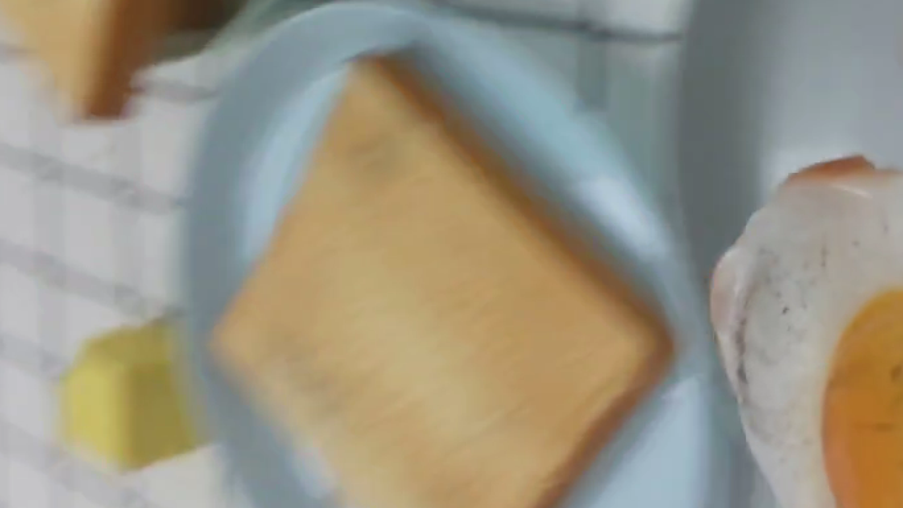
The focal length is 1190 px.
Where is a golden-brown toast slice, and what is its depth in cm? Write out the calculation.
Position in the image: (436, 338)
Edges: (284, 211), (566, 490)
Size in pixels = √((566 − 284)² + (490 − 211)²) = 397 px
Physical size ≈ 10.8 cm
Depth = focal length × physical size / size in pixels = 1190 × 10.8 / 397 = 32.4 cm
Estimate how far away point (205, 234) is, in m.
0.363
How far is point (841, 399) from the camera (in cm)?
14.3
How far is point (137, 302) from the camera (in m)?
0.413
